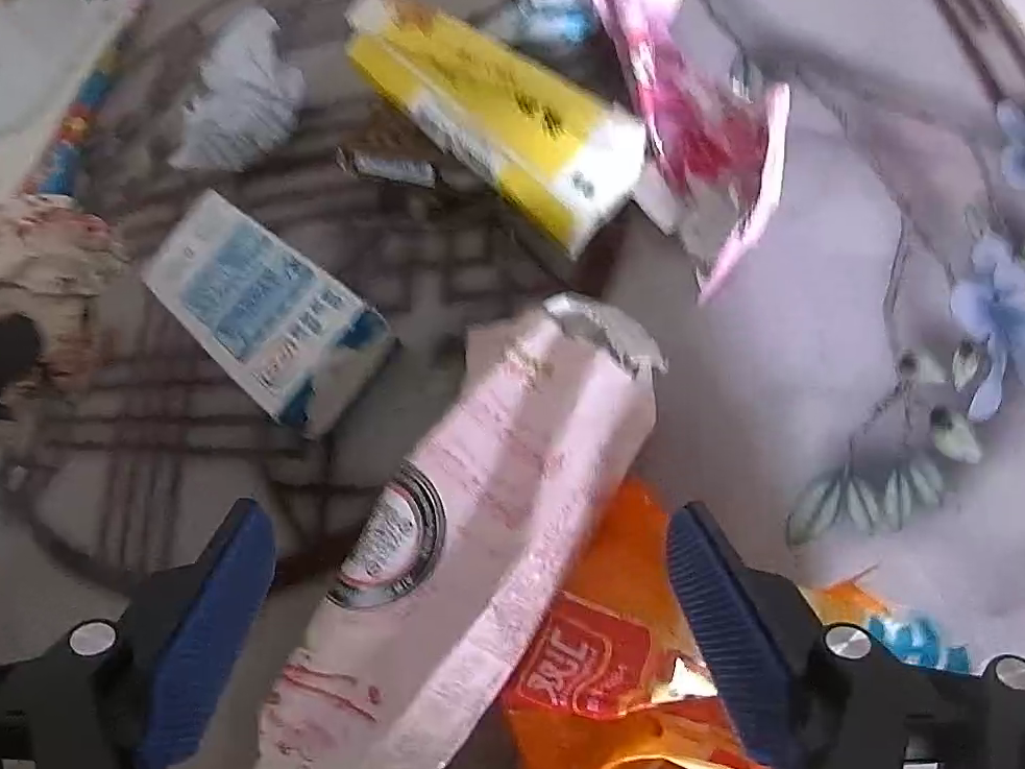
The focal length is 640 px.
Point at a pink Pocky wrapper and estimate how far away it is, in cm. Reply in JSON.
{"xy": [468, 565], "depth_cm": 16.0}
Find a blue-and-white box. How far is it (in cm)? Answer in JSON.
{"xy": [270, 313], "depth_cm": 22.5}
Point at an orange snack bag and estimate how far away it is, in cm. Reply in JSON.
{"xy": [626, 689], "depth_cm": 14.0}
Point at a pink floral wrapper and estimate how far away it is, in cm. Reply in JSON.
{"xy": [688, 115], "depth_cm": 22.0}
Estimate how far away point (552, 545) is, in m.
0.16
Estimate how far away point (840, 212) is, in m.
0.21
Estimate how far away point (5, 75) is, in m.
0.46
